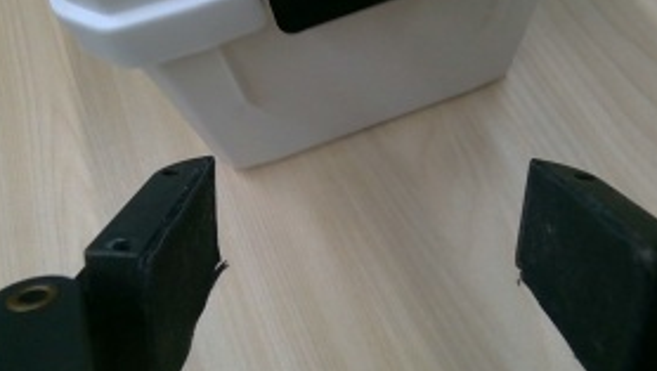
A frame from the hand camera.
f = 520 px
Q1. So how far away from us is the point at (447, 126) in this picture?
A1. about 26.2 centimeters

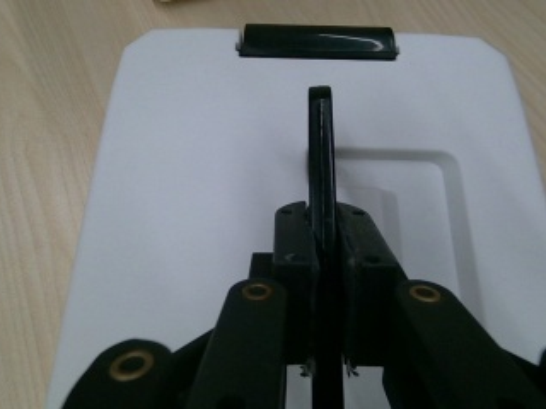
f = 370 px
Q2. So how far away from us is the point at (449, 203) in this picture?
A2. about 13.9 centimeters

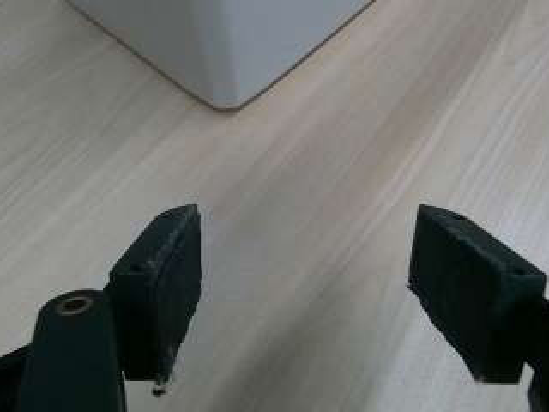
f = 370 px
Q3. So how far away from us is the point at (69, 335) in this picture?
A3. about 5.8 centimeters

